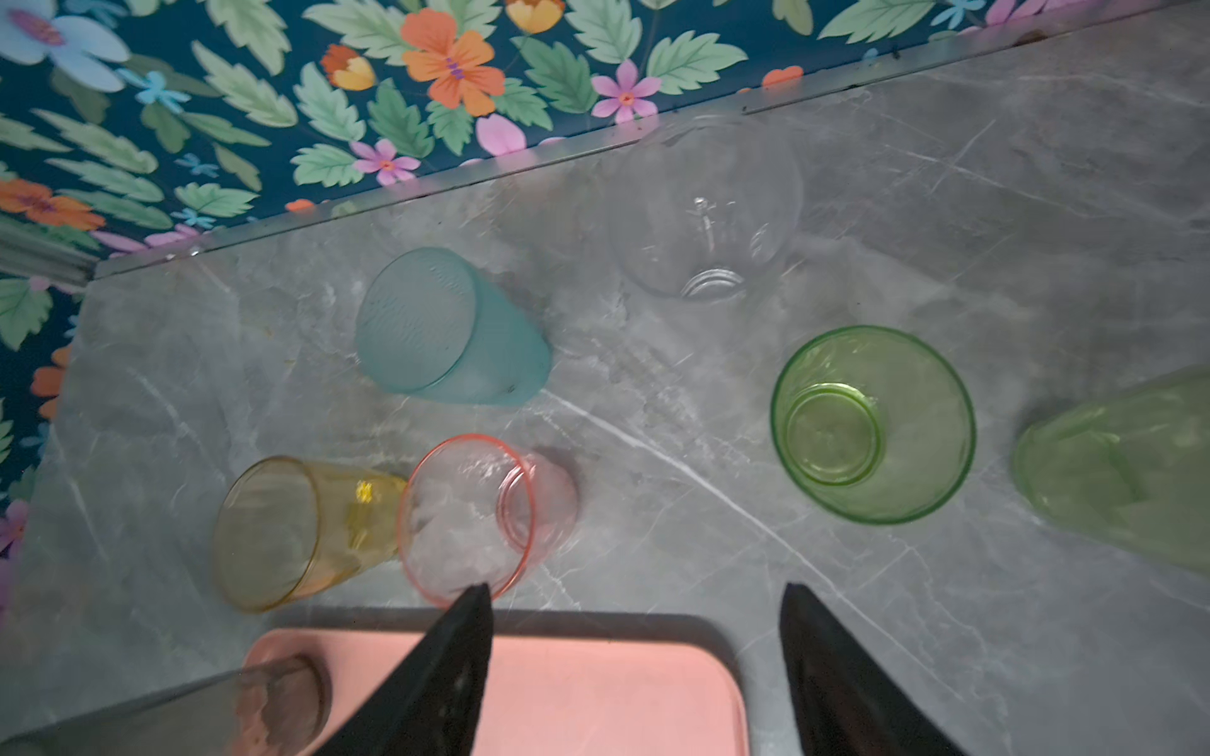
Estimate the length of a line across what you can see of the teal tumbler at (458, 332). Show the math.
Physical size ≈ 7.4 cm
Endpoints: (405, 393), (497, 288)
Apparent size = √((497 − 405)² + (393 − 288)²) = 140 px
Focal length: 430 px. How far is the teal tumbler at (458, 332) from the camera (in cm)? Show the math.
Depth = focal length × physical size / apparent size = 430 × 7.4 / 140 = 22.7 cm
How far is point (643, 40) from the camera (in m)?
0.323
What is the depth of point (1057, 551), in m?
0.236
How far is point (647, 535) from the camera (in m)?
0.290
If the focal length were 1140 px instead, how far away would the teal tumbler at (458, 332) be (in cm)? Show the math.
Depth = focal length × physical size / apparent size = 1140 × 7.4 / 140 = 60.3 cm
